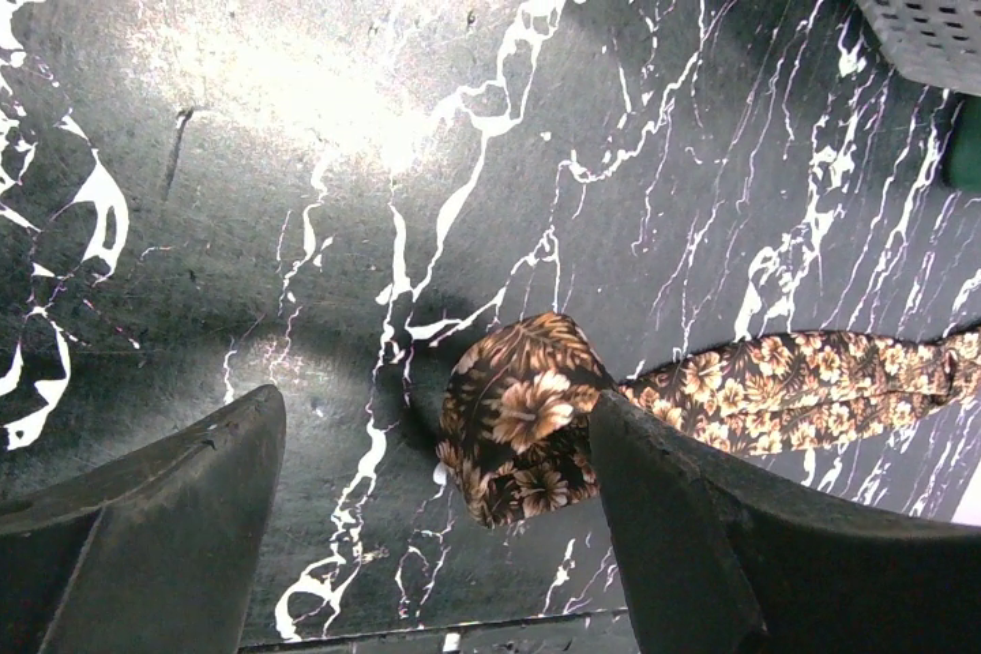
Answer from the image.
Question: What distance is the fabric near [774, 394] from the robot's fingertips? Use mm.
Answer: 265 millimeters in a straight line.

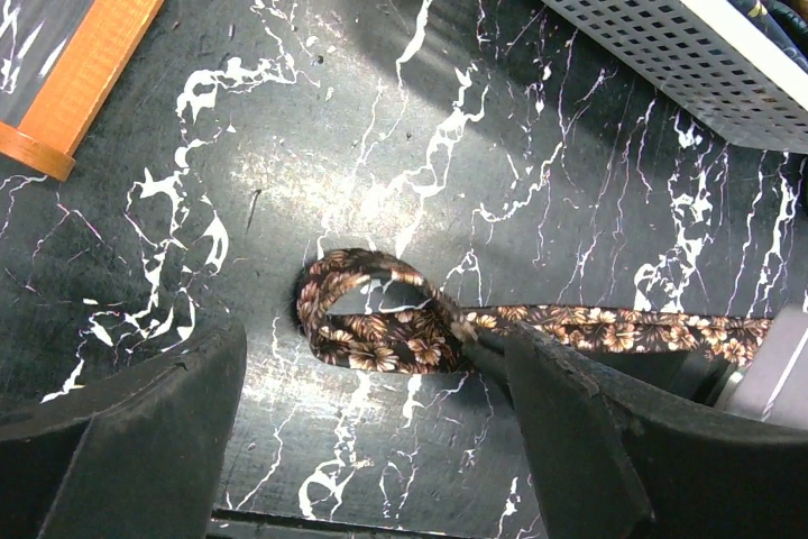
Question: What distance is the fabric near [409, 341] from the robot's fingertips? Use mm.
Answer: 132 millimeters in a straight line.

